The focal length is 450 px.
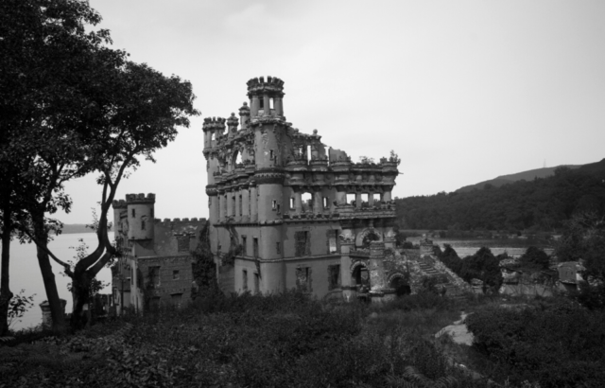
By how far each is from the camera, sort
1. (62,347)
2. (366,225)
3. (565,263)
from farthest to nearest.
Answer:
1. (366,225)
2. (565,263)
3. (62,347)

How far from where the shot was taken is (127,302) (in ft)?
119

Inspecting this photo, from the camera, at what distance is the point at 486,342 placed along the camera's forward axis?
1382 cm

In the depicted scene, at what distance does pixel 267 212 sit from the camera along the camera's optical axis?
1226 inches

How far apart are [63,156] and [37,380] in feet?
21.4

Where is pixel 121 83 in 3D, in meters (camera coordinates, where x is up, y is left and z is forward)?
(3.68, 6.05, 14.98)

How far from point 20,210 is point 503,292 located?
78.3 ft

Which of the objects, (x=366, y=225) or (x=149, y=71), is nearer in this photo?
(x=149, y=71)

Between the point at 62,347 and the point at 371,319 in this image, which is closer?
the point at 62,347

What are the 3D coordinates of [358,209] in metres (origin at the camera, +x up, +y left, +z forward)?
(-1.22, -4.40, 35.06)

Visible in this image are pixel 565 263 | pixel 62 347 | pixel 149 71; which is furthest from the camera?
pixel 565 263

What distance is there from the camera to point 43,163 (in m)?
14.0

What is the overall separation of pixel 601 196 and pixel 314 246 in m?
58.7

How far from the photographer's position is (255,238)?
32.5 m

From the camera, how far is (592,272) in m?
19.6

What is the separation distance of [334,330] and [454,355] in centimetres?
394

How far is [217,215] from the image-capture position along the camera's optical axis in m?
40.2

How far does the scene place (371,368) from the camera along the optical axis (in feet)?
33.5

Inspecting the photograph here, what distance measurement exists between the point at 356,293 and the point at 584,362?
69.5 ft

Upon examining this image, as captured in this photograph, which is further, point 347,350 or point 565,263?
point 565,263

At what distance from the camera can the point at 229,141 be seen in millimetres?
37625

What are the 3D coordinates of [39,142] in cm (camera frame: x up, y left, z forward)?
(143, 729, 1241)

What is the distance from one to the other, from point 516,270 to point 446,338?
1703 cm
